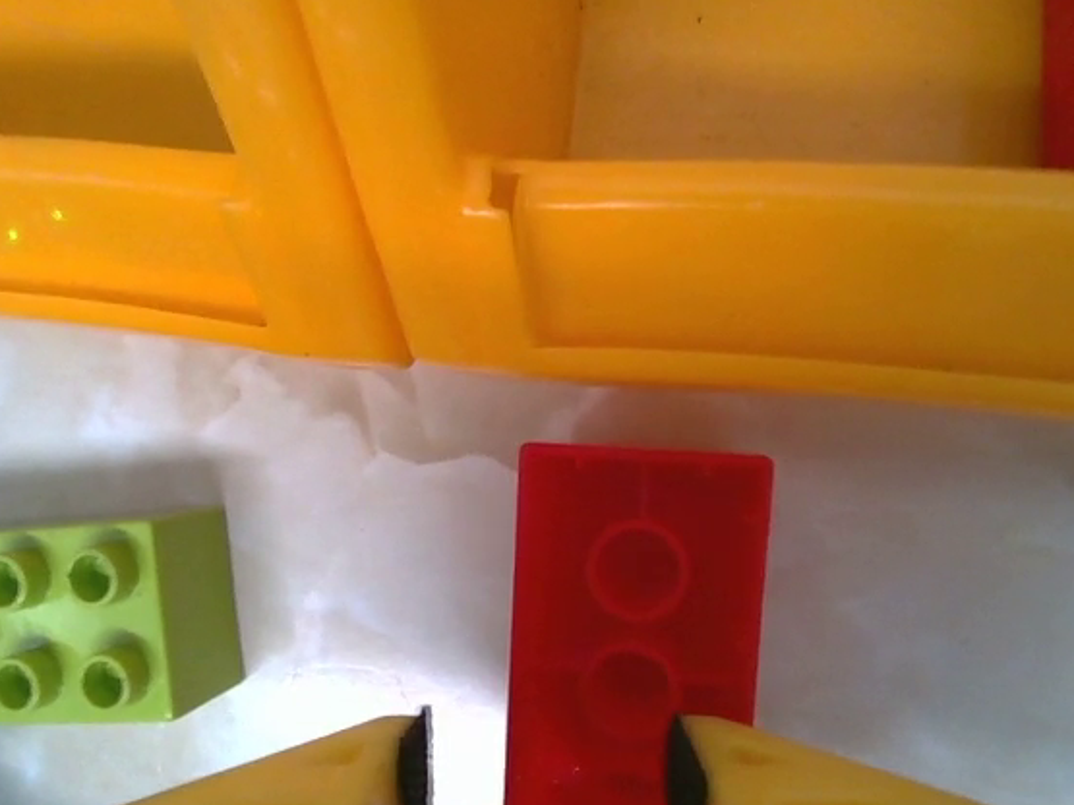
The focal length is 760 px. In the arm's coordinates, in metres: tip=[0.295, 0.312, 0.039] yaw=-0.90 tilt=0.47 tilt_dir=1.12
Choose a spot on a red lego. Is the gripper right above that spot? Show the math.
Red lego: pixel (641, 575)
Spot straight below the gripper: (558, 735)
Gap right in the picture ~ 0.010 m
Gap up in the picture ~ 0.021 m
Picture right, in the arm's axes = (cos(yaw), sin(yaw)) = (cos(-0.90), sin(-0.90)) = (0.622, -0.783)
Picture up, in the arm's axes = (-sin(yaw), cos(yaw)) = (0.783, 0.622)
Move = gap right * picture right + gap up * picture up = 0.010 * (0.622, -0.783) + 0.021 * (0.783, 0.622) = (0.023, 0.005) m
Target = tip + move = (0.295, 0.312) + (0.023, 0.005) = (0.318, 0.317) m
Length of the move = sqrt(0.023**2 + 0.005**2) = 0.024 m
Lined up (within 0.02 m)? 0.024 >= 0.02, so no
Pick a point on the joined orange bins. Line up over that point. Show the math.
Joined orange bins: pixel (798, 208)
Spot straight below the gripper: (558, 735)
Gap right in the picture ~ 0.027 m
Gap up in the picture ~ 0.060 m
Picture right, in the arm's axes = (cos(yaw), sin(yaw)) = (cos(-0.90), sin(-0.90)) = (0.622, -0.783)
Picture up, in the arm's axes = (-sin(yaw), cos(yaw)) = (0.783, 0.622)
Move = gap right * picture right + gap up * picture up = 0.027 * (0.622, -0.783) + 0.060 * (0.783, 0.622) = (0.064, 0.016) m
Target = tip + move = (0.295, 0.312) + (0.064, 0.016) = (0.359, 0.328) m
Length of the move = sqrt(0.064**2 + 0.016**2) = 0.066 m
Already lined up (within 0.02 m)? 0.066 >= 0.02, so no
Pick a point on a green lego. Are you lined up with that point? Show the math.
Green lego: pixel (70, 612)
Spot straight below the gripper: (558, 735)
Gap right in the picture ~ -0.080 m
Gap up in the picture ~ 0.012 m
Picture right, in the arm's axes = (cos(yaw), sin(yaw)) = (cos(-0.90), sin(-0.90)) = (0.622, -0.783)
Picture up, in the arm's axes = (-sin(yaw), cos(yaw)) = (0.783, 0.622)
Move = gap right * picture right + gap up * picture up = -0.080 * (0.622, -0.783) + 0.012 * (0.783, 0.622) = (-0.040, 0.070) m
Target = tip + move = (0.295, 0.312) + (-0.040, 0.070) = (0.255, 0.382) m
Length of the move = sqrt((-0.040)**2 + 0.070**2) = 0.081 m
Lined up (within 0.02 m)? 0.081 >= 0.02, so no
